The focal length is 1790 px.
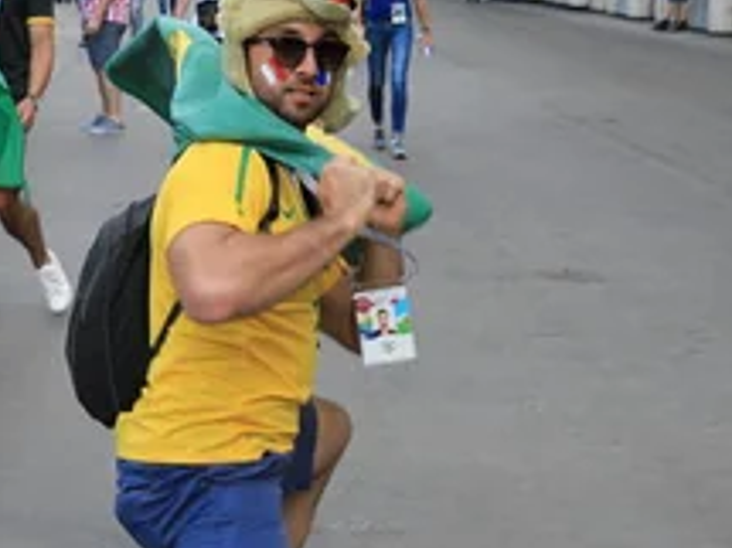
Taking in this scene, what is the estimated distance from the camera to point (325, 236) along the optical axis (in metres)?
2.78

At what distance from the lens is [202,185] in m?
2.87

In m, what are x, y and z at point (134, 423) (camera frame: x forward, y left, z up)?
(3.05, 0.40, -0.26)

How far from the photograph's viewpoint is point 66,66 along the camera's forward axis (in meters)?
21.9

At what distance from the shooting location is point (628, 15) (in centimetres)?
3560

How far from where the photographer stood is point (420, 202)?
294cm

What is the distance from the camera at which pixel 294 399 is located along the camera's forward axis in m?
3.12

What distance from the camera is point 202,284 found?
2.78 meters

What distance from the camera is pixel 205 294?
2.77 m

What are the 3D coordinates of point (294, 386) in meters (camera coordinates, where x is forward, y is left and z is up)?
(3.12, 0.13, -0.20)

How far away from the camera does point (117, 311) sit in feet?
9.90

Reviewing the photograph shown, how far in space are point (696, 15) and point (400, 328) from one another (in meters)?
28.8

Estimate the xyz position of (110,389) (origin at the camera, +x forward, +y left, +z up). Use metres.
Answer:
(3.04, 0.44, -0.20)
